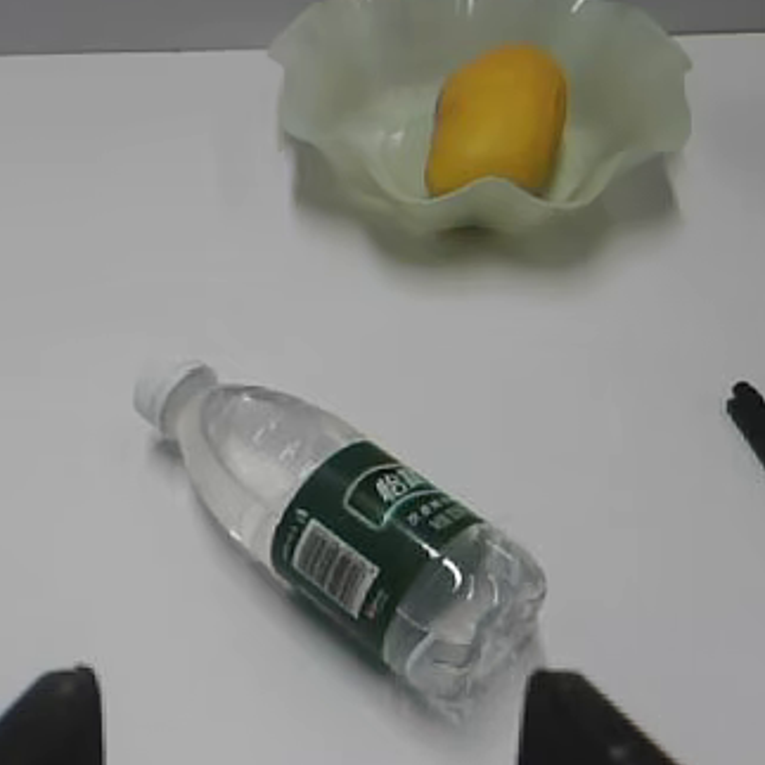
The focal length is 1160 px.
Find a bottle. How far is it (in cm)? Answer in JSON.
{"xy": [342, 522], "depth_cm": 38.6}
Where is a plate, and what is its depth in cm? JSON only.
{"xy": [332, 60], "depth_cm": 62.0}
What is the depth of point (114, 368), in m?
0.511
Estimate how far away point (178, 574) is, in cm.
43.4
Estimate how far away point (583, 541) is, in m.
0.444
